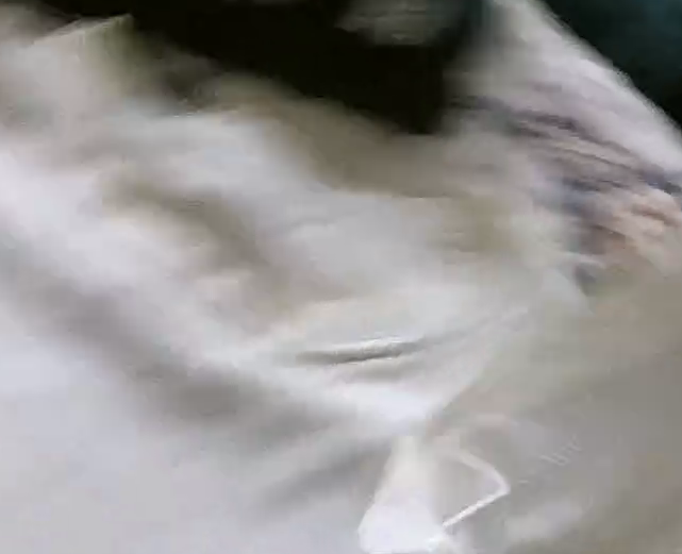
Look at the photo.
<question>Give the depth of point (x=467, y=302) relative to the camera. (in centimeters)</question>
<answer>22.6cm</answer>
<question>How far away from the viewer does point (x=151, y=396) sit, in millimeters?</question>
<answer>174mm</answer>
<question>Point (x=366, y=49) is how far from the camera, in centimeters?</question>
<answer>28.1cm</answer>
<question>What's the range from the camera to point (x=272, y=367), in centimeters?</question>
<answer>18.9cm</answer>
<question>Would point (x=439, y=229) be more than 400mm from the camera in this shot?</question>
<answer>no</answer>
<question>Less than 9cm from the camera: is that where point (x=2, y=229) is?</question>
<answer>no</answer>
